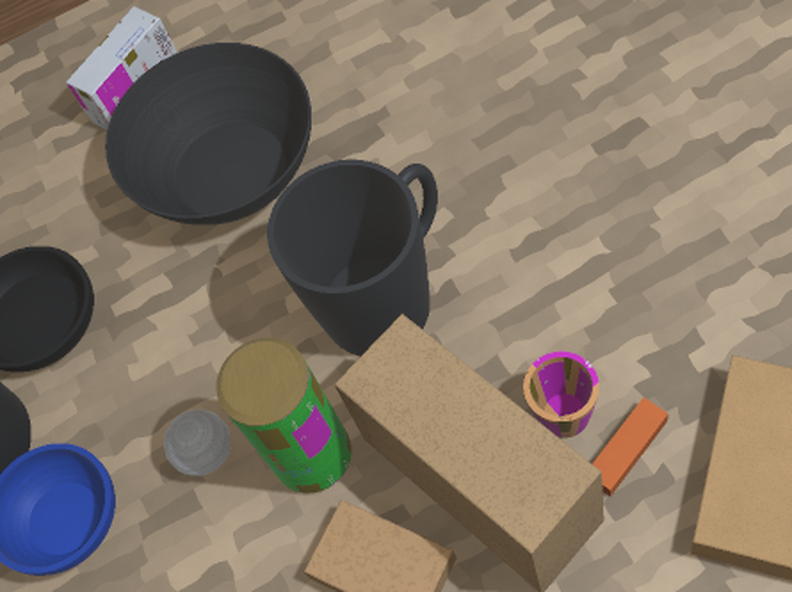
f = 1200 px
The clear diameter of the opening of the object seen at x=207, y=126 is 0.147 meters.
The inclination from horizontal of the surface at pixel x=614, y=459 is 0 degrees.
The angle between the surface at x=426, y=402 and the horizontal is 0 degrees.
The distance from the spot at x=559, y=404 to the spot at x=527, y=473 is 0.124 meters.
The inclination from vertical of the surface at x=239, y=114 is 40 degrees.
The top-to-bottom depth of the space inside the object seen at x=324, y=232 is 0.109 meters.
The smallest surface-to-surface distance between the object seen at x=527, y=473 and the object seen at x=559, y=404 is 0.015 meters.
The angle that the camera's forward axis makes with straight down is 28 degrees.
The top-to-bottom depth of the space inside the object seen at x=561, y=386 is 0.046 meters.
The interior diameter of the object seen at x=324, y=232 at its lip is 0.086 meters.
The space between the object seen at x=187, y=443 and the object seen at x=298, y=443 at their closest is 0.025 meters.
